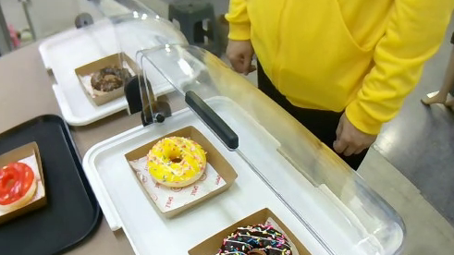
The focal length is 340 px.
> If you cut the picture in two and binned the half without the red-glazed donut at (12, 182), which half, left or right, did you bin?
right
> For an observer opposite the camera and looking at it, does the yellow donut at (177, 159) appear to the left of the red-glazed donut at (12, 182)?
yes
